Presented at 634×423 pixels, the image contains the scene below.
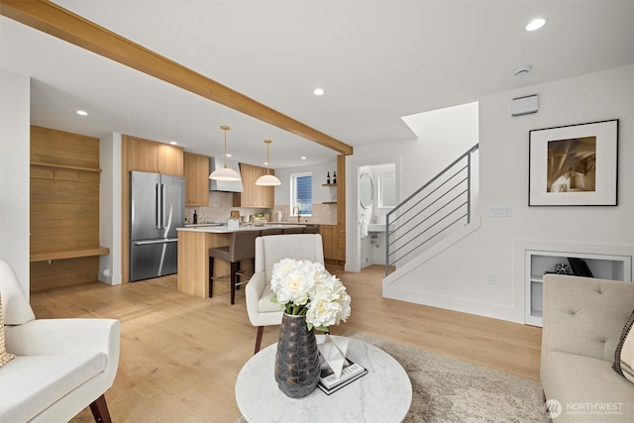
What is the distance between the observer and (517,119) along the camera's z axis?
9.25 ft

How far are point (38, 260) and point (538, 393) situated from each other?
5399 millimetres

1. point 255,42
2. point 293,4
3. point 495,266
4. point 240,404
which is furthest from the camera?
point 495,266

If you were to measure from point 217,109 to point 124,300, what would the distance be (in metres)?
2.71

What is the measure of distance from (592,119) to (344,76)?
2.32 m

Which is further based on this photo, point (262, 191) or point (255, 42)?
point (262, 191)

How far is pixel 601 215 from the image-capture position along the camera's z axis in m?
2.47

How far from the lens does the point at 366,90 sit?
2852mm

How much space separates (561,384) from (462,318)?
1865mm

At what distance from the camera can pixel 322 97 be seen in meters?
3.01

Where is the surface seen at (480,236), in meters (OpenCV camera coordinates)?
(1.82, 0.27, 3.01)

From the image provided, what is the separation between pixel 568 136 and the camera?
2.56 m

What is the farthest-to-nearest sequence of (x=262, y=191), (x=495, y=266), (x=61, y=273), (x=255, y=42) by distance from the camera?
(x=262, y=191), (x=61, y=273), (x=495, y=266), (x=255, y=42)

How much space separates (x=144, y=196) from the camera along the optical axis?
14.7 feet

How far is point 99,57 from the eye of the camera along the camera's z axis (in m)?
2.19

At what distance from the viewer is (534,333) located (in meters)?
2.54

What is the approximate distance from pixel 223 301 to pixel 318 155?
3.61m

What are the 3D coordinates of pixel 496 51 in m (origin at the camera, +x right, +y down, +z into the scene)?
(1.43, -1.28, 2.16)

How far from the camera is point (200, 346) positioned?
231 cm

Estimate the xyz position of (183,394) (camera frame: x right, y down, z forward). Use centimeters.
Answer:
(-83, 114, 170)

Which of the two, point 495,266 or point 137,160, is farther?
point 137,160

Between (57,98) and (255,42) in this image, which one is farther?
(57,98)

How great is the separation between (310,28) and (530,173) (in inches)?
98.8
